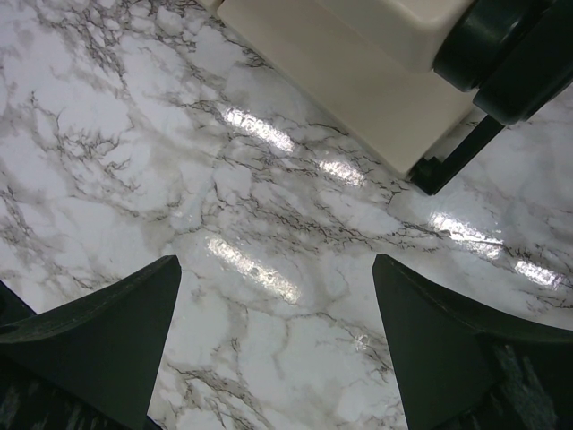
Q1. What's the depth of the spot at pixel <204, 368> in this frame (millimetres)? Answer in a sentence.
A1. The depth is 346 millimetres.

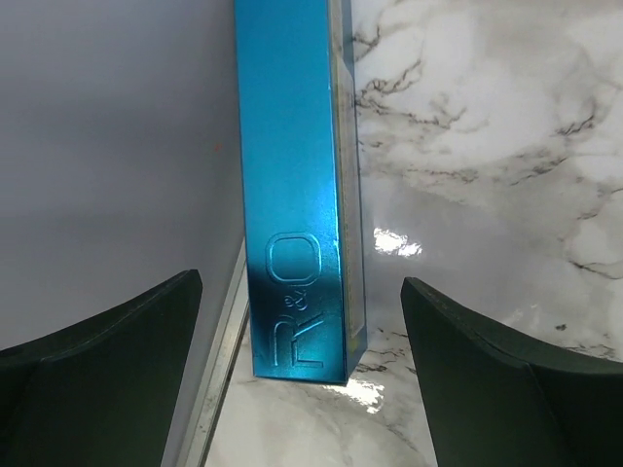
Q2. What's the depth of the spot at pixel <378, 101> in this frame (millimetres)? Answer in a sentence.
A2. The depth is 187 millimetres.

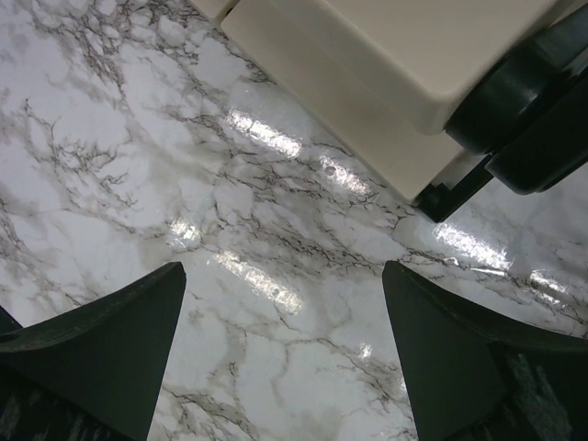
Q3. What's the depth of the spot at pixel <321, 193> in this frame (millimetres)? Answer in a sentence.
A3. The depth is 317 millimetres.

